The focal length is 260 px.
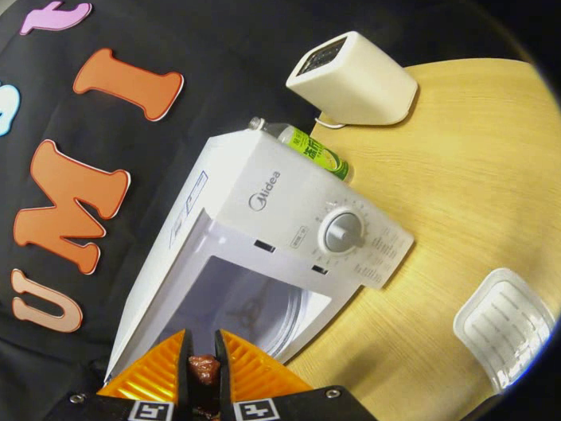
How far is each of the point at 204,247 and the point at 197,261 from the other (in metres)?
0.017

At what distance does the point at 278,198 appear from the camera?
7.88 inches

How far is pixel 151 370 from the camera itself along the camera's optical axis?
75 millimetres

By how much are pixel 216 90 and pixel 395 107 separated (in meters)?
0.448

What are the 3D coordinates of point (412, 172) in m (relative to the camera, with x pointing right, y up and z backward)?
(0.205, 0.064, -0.346)

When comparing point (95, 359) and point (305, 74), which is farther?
point (95, 359)

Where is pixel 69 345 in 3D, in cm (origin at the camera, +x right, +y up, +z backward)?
(-82.9, -67.3, -64.7)

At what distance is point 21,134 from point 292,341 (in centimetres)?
83.8

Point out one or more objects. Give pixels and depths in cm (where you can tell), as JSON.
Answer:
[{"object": "cream box-shaped appliance", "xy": [353, 82], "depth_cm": 34.1}, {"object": "green-labelled bottle", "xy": [313, 151], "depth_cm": 42.9}, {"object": "food", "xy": [203, 369]}, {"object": "table", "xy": [485, 189]}, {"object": "microwave", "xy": [278, 245], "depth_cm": 21.5}]

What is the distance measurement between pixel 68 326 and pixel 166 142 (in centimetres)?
85.0

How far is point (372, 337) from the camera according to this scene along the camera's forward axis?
0.271m

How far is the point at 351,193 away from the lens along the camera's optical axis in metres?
0.225

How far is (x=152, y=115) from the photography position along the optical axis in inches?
21.07

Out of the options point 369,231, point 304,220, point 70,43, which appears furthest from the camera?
point 70,43

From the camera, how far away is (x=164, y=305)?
219 millimetres

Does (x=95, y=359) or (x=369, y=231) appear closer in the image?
(x=369, y=231)

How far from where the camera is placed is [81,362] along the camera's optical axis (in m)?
0.669

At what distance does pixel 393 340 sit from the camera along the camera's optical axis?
24.6 centimetres
